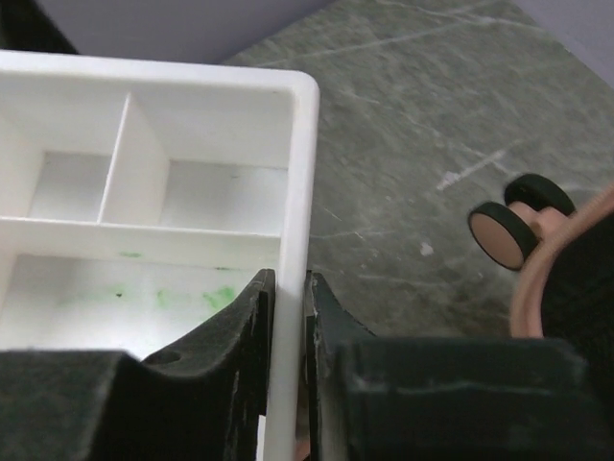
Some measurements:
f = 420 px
Straight-line distance from the fingertips of the gripper to the wheel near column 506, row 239: greater than 9 centimetres?
A: No B: Yes
B

Considering only the image's vertical axis, to reach the white divided tray near column 48, row 165, which way does the wheel need to move?
A: down B: up
B

Find the white divided tray near column 48, row 165 in the image. Is the wheel to the right or left of it?
A: left B: right
B

